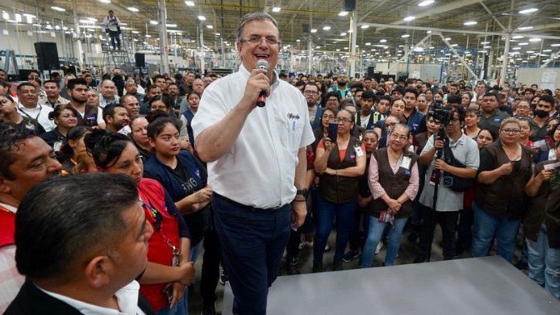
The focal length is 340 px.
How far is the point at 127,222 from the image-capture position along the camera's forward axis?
0.88 metres

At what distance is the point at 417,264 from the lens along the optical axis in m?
2.76

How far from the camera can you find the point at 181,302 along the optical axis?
2398mm

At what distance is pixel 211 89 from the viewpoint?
1532mm

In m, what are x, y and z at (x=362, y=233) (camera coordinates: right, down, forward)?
(0.96, 0.87, 3.80)

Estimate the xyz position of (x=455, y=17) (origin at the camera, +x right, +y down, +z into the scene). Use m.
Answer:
(10.24, -8.18, 18.34)

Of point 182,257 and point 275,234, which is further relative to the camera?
point 182,257

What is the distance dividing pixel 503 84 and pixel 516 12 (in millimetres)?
2788

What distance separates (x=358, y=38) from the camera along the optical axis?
24.3m

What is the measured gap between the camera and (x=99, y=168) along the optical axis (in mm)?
1955

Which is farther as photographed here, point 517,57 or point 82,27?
point 517,57

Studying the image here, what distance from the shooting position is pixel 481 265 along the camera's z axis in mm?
2720

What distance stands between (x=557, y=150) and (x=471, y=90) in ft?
24.8

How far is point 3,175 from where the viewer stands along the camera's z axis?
145 centimetres

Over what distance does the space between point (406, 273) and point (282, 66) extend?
2521cm

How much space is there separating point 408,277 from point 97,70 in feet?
61.6

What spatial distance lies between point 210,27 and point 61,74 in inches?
750

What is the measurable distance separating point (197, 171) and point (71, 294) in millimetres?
1717

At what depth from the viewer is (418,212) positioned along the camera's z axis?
377 cm

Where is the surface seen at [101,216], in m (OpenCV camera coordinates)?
(-0.40, 0.13, 0.85)

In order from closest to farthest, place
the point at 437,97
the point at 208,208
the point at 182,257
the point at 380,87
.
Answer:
the point at 182,257 < the point at 208,208 < the point at 437,97 < the point at 380,87

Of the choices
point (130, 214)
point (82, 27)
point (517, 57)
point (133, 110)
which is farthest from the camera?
point (517, 57)

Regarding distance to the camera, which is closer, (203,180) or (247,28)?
(247,28)
